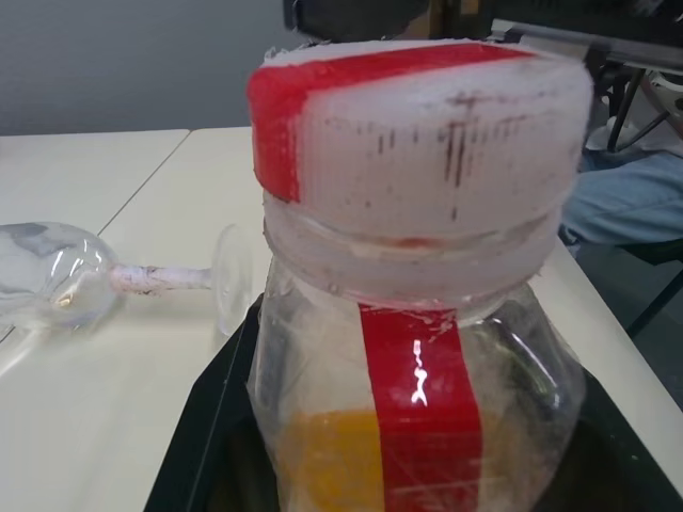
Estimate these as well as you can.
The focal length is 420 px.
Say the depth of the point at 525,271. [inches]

2.6 in

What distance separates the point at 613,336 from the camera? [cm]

25.3 cm

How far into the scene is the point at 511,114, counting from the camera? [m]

0.062 m

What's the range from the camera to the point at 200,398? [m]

0.065 m

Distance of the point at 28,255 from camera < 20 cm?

No

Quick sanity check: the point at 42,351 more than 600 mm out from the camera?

No

